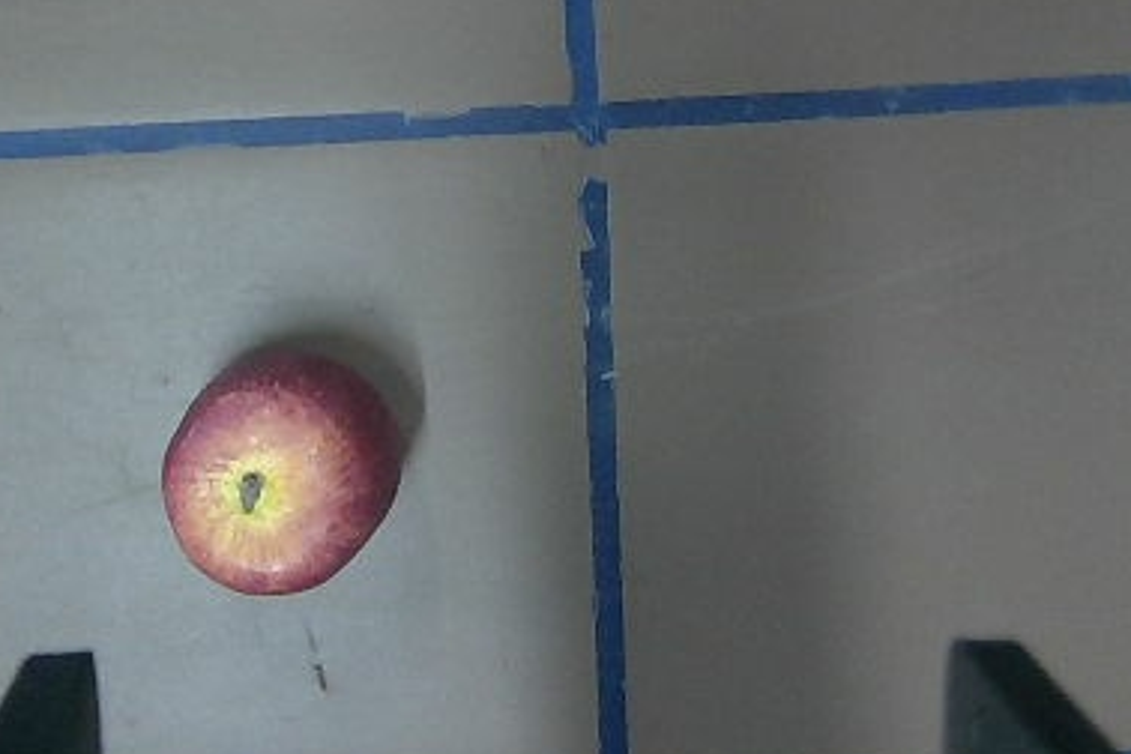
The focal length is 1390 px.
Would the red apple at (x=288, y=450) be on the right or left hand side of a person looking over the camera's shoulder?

Left.

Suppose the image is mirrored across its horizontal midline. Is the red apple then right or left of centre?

Left.

